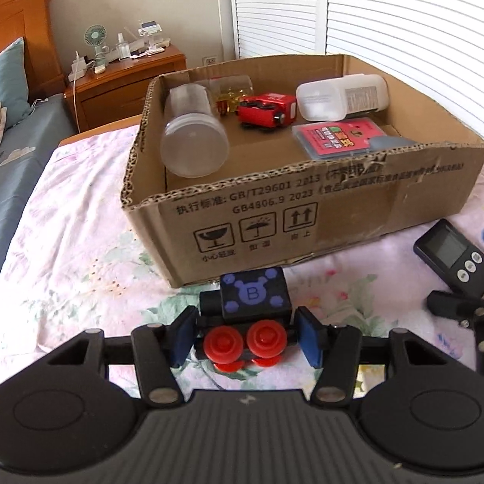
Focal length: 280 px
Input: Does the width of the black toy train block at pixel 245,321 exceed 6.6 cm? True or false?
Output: False
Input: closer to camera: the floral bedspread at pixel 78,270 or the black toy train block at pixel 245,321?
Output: The black toy train block
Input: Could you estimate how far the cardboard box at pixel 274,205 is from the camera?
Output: 14.3 cm
